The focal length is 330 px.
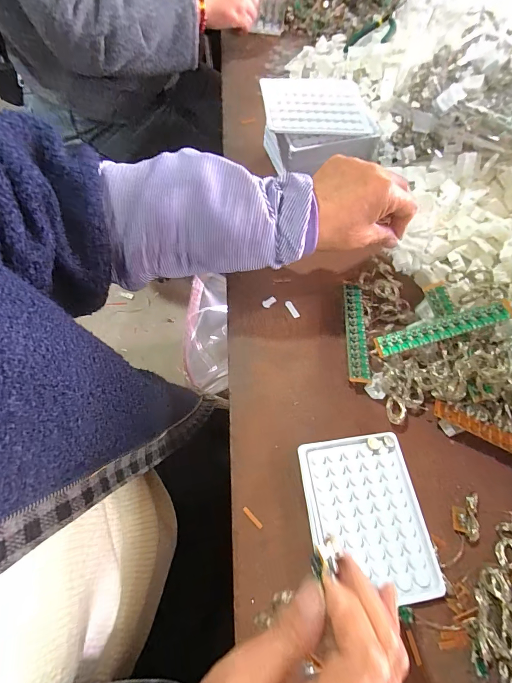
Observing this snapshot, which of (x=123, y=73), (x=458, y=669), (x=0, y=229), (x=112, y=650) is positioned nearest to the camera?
(x=0, y=229)

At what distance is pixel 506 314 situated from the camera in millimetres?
322

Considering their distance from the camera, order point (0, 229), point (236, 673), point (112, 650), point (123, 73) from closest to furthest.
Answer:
1. point (236, 673)
2. point (0, 229)
3. point (112, 650)
4. point (123, 73)

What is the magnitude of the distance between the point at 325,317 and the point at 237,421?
0.16 m

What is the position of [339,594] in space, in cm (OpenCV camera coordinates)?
(4.4, 13.2, 17.5)

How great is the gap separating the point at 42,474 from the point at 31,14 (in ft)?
2.17

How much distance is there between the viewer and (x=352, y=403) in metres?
0.35

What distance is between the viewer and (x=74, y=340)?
23.8 cm

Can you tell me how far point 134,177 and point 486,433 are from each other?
1.309ft

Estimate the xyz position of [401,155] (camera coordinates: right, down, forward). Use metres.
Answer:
(0.186, -0.238, 0.428)

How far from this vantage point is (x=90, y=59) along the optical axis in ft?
1.72

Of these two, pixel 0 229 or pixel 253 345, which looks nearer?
pixel 0 229

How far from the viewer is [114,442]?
0.872 feet

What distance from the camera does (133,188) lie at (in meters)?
0.28

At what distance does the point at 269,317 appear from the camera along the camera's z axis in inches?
15.36

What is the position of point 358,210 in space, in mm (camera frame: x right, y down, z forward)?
(91, -116, 297)

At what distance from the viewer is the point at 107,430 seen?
25.6cm

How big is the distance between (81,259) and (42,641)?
0.879ft

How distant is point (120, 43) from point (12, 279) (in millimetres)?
512

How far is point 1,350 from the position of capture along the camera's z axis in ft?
0.60

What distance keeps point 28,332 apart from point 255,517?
0.23m

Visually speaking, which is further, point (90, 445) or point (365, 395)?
point (365, 395)

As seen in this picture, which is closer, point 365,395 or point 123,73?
point 365,395
